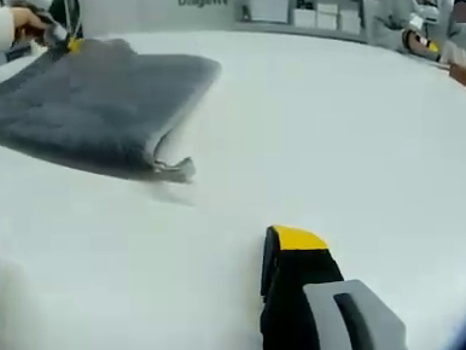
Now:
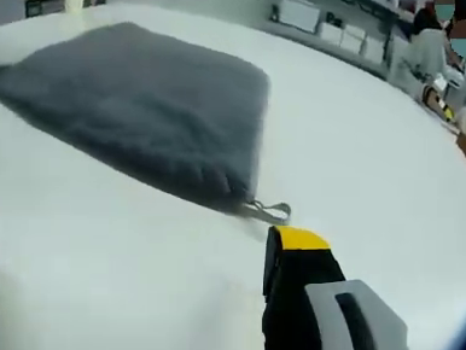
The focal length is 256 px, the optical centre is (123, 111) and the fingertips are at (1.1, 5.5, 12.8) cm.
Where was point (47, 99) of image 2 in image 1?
[6, 117]
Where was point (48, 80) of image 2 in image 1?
[8, 102]
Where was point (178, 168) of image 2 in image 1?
[100, 148]
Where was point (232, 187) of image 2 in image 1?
[133, 152]
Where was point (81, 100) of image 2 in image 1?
[32, 112]
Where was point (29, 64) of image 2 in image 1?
out of view
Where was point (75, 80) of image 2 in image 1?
[29, 96]
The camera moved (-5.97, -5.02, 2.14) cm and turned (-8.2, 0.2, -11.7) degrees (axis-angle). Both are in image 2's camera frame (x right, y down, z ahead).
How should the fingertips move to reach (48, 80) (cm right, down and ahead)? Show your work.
Match in image 1: (8, 102)
Lens distortion: too large to triangulate
Depth by eye ~ 28.6 cm
Right of the camera ~ -8.6 cm
Down from the camera ~ -3.6 cm
Offset = (right, down, depth) - fingertips = (-8.6, -3.6, 28.6) - (1.1, 5.5, 12.8) = (-9.7, -9.1, 15.8) cm
If I closed now, would that point be between the fingertips? no
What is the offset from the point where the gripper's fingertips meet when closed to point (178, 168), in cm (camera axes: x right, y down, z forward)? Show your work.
Match in image 1: (100, 148)
Lens distortion: small
With the camera's turn undone = (100, 148) rotated by (8.2, -0.2, 11.7) degrees = (96, 106)
Shift in x = 96 - 178 = -82 px
Pixels from centre = 96 - 123 = -27 px
Depth = (focal length * move right - pixels from centre * move ahead) / shift = (256 * (-5.97) - (-27) * 2.14) / (-82) = (-1528.32 - (-57.78)) / (-82) = -1470.54 / (-82) = 17.9 cm
Right of the camera ~ 4.0 cm
Down from the camera ~ 4.1 cm
Offset = (right, down, depth) - fingertips = (4.0, 4.1, 17.9) - (1.1, 5.5, 12.8) = (2.9, -1.4, 5.1) cm
If I closed now, would that point be between the fingertips? no
